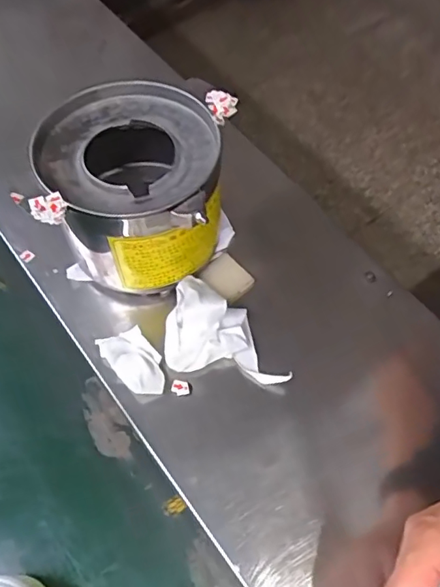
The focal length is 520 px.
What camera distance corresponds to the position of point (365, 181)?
1486 millimetres

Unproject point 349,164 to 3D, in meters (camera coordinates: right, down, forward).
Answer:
(0.376, -0.374, 1.522)

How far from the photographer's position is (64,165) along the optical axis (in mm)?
412

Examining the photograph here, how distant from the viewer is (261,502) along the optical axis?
0.377 m

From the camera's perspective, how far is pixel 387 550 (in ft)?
1.349

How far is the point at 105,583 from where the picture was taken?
14.79 inches

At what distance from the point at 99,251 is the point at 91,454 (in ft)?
0.590

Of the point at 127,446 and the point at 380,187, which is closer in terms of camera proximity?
the point at 127,446

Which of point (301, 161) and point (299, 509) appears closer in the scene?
point (299, 509)

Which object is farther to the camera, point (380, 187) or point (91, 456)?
point (380, 187)

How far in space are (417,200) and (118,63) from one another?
101.1 cm

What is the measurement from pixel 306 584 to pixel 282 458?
8.7 cm

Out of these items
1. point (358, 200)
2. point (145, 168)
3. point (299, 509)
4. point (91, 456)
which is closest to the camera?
point (299, 509)

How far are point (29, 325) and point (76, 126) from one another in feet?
0.587

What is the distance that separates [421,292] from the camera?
130.2 centimetres

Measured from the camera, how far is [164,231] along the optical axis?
0.393 meters

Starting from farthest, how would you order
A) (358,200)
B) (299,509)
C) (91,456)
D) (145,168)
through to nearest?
(358,200), (145,168), (91,456), (299,509)

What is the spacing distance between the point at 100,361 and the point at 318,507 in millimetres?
202

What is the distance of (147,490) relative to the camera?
0.405 m

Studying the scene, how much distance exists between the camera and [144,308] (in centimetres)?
47.2

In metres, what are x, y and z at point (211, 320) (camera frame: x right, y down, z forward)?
(-0.007, 0.023, 0.428)

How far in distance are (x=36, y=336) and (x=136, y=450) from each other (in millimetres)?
140

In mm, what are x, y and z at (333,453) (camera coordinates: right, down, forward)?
(144, 203, 653)
